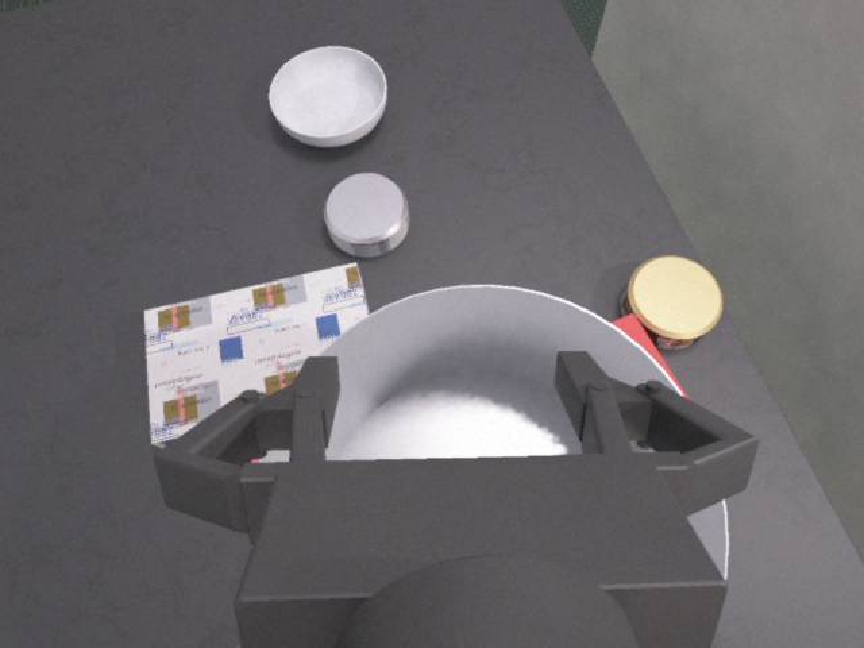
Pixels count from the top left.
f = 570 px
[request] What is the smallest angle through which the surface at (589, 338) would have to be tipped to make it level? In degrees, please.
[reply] Approximately 90 deg
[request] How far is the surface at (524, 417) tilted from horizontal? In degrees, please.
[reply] Approximately 0 deg
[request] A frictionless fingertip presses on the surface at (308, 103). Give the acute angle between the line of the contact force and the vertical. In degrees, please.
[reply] Approximately 0 deg
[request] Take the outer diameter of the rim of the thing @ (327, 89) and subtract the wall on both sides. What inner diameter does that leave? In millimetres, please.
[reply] Approximately 125 millimeters
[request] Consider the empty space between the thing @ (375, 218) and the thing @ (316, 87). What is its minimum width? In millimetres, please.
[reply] Approximately 47 millimeters
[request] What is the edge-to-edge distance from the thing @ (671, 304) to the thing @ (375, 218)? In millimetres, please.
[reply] Approximately 224 millimeters
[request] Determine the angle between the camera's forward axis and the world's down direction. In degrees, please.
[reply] Approximately 22 deg
